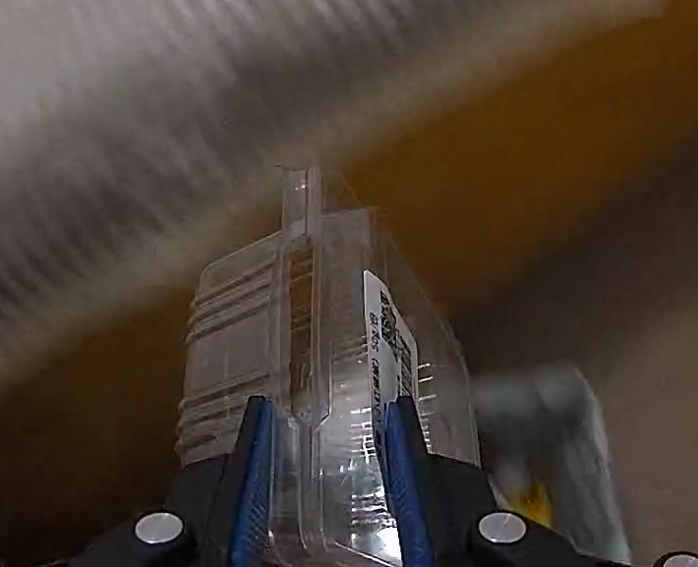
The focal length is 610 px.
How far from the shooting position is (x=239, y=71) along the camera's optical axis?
28.3 cm

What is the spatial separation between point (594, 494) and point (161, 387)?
0.330 m

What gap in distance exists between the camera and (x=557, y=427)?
450mm

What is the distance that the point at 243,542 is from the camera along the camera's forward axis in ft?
0.277

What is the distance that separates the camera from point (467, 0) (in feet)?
1.008

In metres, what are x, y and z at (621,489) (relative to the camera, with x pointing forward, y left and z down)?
(0.557, -0.284, 0.216)

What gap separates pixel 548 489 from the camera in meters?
0.510

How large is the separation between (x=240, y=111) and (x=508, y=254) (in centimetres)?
36.9

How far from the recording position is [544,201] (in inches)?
21.24

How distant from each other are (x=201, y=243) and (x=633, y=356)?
51.2 centimetres

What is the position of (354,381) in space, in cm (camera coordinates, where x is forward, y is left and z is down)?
(13.6, -0.1, 2.2)

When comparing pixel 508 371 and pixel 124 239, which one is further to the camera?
pixel 508 371

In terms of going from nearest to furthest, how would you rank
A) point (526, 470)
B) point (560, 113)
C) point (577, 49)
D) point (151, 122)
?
point (151, 122), point (577, 49), point (560, 113), point (526, 470)

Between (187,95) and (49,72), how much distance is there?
9.0 centimetres

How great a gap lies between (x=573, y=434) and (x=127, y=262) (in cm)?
35.3

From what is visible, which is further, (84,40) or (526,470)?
(526,470)

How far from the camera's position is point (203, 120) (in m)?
0.287

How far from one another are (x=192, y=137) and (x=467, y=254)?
0.310m

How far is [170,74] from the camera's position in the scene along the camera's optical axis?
0.277m

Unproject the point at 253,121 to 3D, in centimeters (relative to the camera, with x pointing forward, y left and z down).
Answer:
(29.9, 4.9, -8.3)

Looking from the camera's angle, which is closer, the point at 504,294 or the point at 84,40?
the point at 84,40

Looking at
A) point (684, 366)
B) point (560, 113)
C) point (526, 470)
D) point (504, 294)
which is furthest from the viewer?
point (504, 294)

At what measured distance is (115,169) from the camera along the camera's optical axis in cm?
28.2
